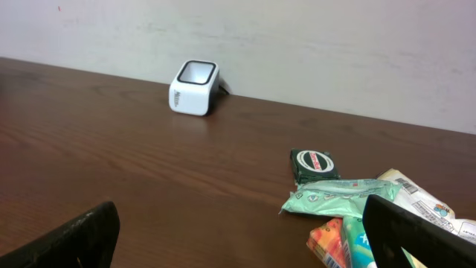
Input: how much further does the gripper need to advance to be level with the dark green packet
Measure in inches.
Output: 9 inches
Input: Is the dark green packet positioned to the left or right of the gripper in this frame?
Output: Right
